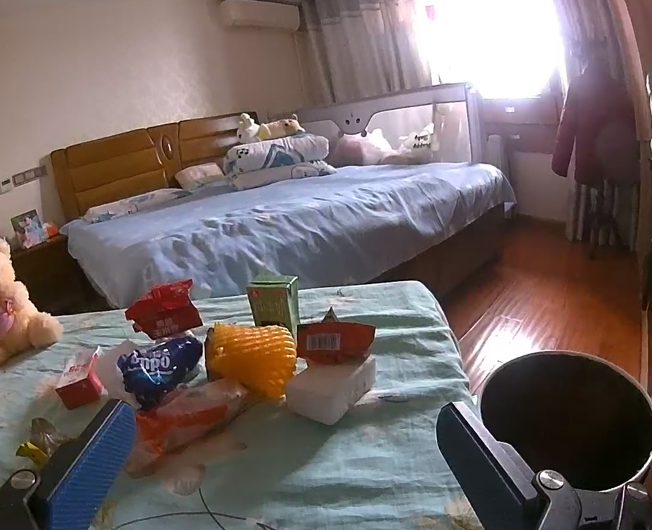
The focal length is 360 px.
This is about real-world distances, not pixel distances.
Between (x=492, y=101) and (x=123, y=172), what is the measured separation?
103.78 inches

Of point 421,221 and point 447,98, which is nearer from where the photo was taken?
point 421,221

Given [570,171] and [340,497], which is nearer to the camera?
[340,497]

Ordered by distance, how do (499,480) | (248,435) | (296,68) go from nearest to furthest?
(499,480) → (248,435) → (296,68)

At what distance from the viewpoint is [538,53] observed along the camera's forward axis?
1.857 metres

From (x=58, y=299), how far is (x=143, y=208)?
77.3 centimetres

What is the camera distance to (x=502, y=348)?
1127 mm

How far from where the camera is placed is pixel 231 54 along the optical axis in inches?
105.27

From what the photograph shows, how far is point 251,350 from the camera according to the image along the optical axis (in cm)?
30.8

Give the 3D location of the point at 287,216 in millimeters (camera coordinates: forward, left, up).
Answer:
(851, 88, 114)

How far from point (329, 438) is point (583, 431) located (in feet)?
1.037

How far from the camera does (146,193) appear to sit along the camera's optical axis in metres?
2.283

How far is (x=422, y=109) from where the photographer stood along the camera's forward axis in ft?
6.761

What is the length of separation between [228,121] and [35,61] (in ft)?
5.340

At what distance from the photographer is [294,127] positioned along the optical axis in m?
2.007

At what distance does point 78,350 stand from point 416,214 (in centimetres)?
98.4

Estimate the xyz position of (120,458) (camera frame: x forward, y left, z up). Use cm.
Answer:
(8.1, 5.8, -5.5)

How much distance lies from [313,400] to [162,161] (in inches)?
100.07

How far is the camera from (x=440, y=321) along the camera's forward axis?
41.5cm

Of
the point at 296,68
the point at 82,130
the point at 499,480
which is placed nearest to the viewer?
the point at 499,480

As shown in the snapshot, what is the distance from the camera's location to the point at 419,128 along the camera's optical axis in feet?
6.930

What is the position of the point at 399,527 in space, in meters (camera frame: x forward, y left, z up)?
(0.180, -0.051, -0.159)

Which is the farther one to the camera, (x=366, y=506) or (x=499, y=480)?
(x=366, y=506)
